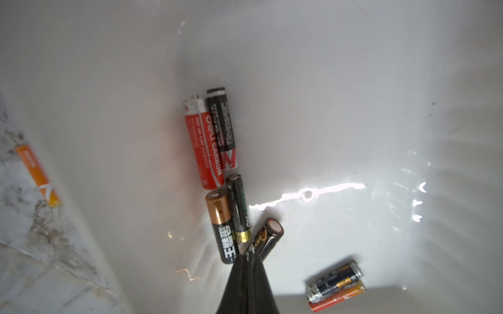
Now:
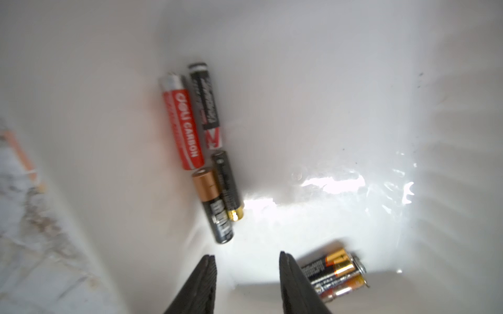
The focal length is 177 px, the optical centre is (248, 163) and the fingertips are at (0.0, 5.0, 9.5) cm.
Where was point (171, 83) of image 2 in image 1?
[195, 106]
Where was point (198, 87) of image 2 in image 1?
[217, 111]
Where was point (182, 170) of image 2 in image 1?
[198, 188]
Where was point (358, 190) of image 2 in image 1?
[366, 208]
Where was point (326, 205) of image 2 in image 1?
[335, 222]
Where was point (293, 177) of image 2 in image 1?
[303, 196]
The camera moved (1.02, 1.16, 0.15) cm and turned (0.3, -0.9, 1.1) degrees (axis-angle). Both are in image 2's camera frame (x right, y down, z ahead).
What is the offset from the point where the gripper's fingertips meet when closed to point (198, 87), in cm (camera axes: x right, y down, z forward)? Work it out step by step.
Match in image 1: (217, 111)
Lens distortion: small
With the camera's turn undone = (217, 111) rotated by (-0.3, 0.9, -1.1) degrees = (219, 113)
Disparity in y = 113 - 87 = 26 px
Pixels from centre = 113 - 163 = -50 px
Depth = (focal length * move down - pixels from centre * move ahead) / disparity = (177 * 1.16 - (-50) * 0.15) / 26 = (205.32 - (-7.5)) / 26 = 212.82 / 26 = 8.2 cm
Right of the camera: about -2.3 cm
Down from the camera: about -3.3 cm
Offset = (right, down, depth) - fingertips = (-2.3, -3.3, 8.2) - (0.0, 5.0, 9.5) = (-2.3, -8.3, -1.3) cm
Is that point where the fingertips would close? no
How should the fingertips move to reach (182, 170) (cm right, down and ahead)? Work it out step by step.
Match in image 1: (198, 188)
Lens distortion: small, but non-square pixels can throw off triangulation
Depth by eye: about 11.1 cm
Right of the camera = (x - centre x) * depth / focal length = (182 - 248) * 11.1 / 177 = -4.1 cm
Down from the camera = (y - centre y) * depth / focal length = (170 - 163) * 11.1 / 177 = 0.4 cm
Offset = (right, down, depth) - fingertips = (-4.1, 0.4, 11.1) - (0.0, 5.0, 9.5) = (-4.1, -4.6, 1.6) cm
Is that point where the fingertips would close? no
